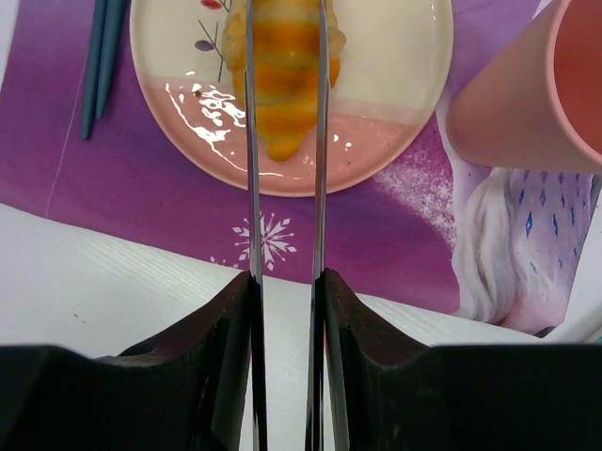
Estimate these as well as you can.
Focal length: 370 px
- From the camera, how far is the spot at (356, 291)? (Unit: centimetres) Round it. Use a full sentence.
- The camera is separated from the spot at (356, 291) by 26 cm.
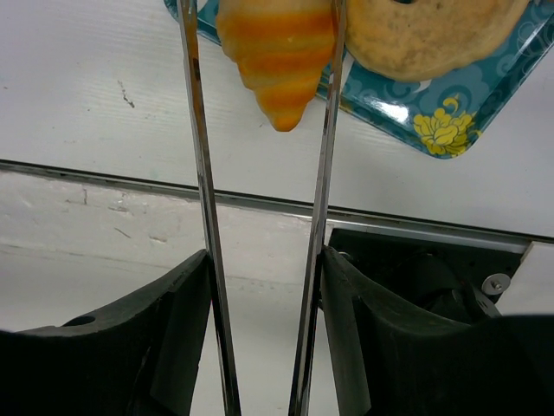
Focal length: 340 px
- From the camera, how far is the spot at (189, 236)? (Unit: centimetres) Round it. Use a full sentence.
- The camera is separated from the spot at (189, 236) by 35 cm.
